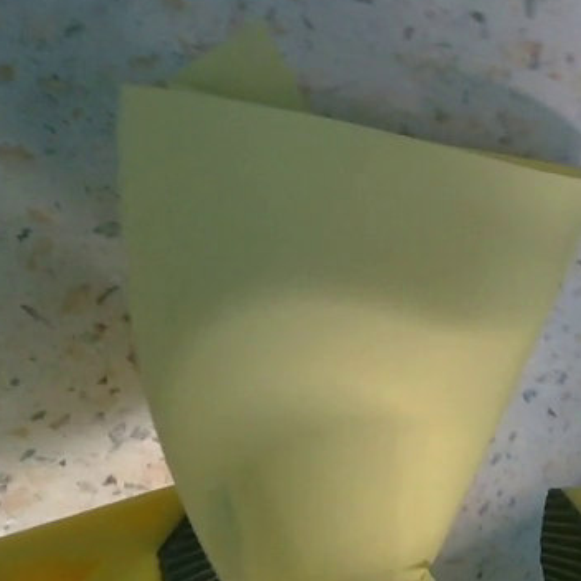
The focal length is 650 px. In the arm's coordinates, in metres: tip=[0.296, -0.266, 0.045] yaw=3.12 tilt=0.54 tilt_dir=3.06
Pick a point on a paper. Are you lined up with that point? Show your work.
Paper: pixel (345, 286)
Going straight down, the gripper lands at: (333, 444)
Error right in the image ≈ 0.004 m
Error up in the image ≈ 0.026 m
Image right, in the arm's axes = (cos(yaw), sin(yaw)) = (cos(3.12), sin(3.12)) = (-1.000, 0.022)
Image up, in the arm's axes = (-sin(yaw), cos(yaw)) = (-0.022, -1.000)
Move = error right × image right + error up × image up = 0.004 × (-1.000, 0.022) + 0.026 × (-0.022, -1.000) = (-0.005, -0.026) m
New position = tip + move = (0.296, -0.266) + (-0.005, -0.026) = (0.291, -0.292) m
Distance to move = √((-0.005)² + (-0.026)²) = 0.026 m
Lined up (within 0.02 m)? 0.026 ≥ 0.02, so no
